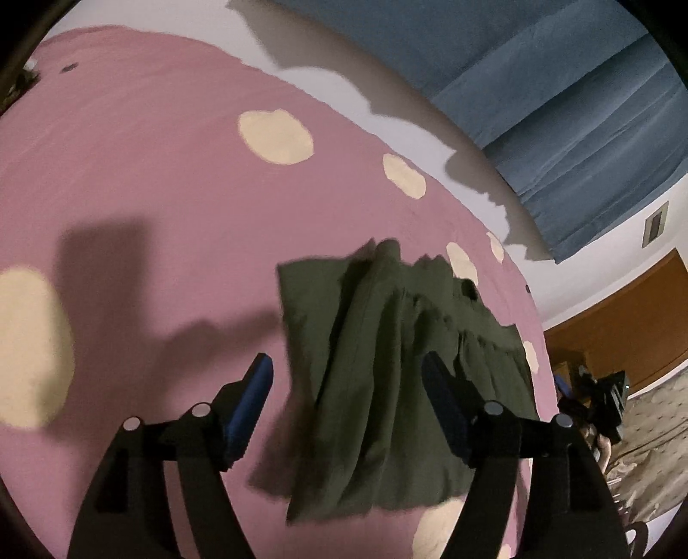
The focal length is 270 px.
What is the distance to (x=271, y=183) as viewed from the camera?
0.825ft

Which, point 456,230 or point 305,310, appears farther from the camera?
point 456,230

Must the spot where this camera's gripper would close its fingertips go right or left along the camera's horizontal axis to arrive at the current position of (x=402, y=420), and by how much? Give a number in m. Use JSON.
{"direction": "right", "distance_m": 0.044}

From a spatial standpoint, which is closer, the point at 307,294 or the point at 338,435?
the point at 338,435

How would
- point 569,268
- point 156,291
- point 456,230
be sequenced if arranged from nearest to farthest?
point 156,291
point 456,230
point 569,268

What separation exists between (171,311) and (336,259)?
0.514 ft

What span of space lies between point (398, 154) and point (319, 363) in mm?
437

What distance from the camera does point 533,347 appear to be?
0.591 m

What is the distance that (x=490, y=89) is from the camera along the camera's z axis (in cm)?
38.2

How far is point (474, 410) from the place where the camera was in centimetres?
7.5

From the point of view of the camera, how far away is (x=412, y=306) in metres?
0.255

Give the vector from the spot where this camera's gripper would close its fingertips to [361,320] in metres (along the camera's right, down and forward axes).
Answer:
(0.012, -0.010, 0.082)

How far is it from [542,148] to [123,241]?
0.836m

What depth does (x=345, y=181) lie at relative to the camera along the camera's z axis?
1.078 ft

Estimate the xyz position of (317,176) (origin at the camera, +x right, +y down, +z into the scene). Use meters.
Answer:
(-0.035, -0.137, 0.298)

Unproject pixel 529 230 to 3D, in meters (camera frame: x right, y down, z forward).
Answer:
(0.755, -0.245, 0.887)

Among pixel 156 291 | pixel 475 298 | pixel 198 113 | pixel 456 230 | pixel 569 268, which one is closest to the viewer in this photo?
pixel 156 291

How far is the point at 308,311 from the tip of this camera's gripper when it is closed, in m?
0.085

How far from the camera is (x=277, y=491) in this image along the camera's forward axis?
0.144 m

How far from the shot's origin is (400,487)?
161 millimetres

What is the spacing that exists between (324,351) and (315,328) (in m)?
0.020

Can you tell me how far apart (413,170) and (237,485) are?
538 mm

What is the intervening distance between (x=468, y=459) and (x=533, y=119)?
76.7 centimetres

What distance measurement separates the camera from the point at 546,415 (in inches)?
20.34

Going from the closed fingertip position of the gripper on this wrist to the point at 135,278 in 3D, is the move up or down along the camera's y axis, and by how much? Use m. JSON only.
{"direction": "up", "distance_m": 0.042}

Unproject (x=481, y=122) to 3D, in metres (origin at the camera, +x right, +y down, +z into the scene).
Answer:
(0.318, -0.396, 0.473)

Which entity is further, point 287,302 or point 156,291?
point 287,302
